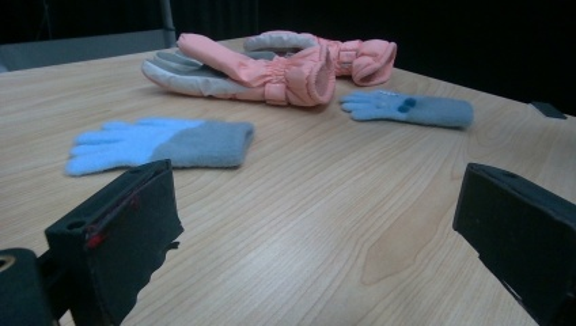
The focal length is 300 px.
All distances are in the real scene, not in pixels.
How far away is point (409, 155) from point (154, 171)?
0.727ft

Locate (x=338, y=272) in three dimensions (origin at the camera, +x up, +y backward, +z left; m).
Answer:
(-0.057, -0.153, -0.026)

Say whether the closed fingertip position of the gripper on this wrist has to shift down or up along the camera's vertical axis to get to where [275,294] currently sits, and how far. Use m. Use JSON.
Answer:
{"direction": "down", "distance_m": 0.055}

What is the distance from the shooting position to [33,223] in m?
0.168

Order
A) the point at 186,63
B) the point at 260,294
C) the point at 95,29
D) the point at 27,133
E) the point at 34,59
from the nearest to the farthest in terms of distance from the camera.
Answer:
the point at 260,294, the point at 27,133, the point at 186,63, the point at 34,59, the point at 95,29

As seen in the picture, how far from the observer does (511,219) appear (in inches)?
2.75

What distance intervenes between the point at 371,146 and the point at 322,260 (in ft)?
0.442

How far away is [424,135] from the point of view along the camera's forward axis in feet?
0.933

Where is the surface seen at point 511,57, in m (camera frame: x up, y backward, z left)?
(0.154, -0.426, -0.326)

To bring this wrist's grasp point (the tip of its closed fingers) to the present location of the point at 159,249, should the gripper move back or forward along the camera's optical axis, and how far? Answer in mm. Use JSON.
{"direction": "back", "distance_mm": 33}

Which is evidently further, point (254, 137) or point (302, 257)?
point (254, 137)

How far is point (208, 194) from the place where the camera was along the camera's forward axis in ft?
0.646

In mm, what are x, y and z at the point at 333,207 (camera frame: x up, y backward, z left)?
(-29, -193, -30)

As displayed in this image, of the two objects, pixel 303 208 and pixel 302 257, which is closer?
pixel 302 257

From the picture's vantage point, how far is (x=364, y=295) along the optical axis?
142mm

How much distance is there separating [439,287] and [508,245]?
0.092 meters

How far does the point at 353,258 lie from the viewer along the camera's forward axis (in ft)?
0.526

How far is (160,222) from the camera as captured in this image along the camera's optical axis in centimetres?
8.1

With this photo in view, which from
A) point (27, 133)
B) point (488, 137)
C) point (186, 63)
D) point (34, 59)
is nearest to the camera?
point (27, 133)

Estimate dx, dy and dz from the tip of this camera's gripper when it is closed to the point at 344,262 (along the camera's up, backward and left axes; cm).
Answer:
(-4.6, -4.4, -2.1)

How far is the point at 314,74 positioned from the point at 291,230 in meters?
0.164

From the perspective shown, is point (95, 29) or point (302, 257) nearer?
point (302, 257)

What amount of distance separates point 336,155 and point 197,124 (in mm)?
121

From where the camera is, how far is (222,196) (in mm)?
197

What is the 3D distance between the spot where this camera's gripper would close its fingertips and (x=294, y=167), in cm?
11.4

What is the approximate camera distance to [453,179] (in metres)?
0.225

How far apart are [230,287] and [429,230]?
123mm
